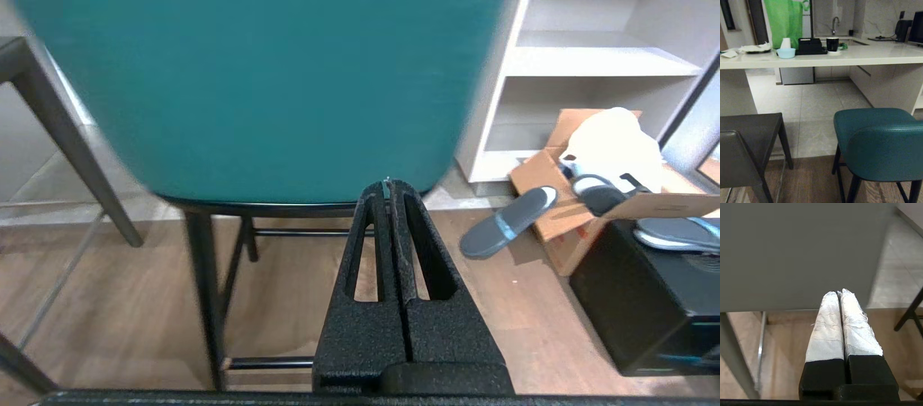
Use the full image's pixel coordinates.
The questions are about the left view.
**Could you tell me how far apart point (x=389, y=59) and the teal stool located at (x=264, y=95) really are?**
3.8 inches

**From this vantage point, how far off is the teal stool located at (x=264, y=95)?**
10.8 inches

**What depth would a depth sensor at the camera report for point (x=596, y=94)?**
53.1 inches

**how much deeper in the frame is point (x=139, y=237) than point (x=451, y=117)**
28.4 inches

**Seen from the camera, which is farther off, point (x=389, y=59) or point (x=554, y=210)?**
point (x=554, y=210)

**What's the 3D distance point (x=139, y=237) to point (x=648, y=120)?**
62.7 inches

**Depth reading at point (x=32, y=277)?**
37.3 inches

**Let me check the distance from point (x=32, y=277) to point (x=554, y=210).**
54.4 inches

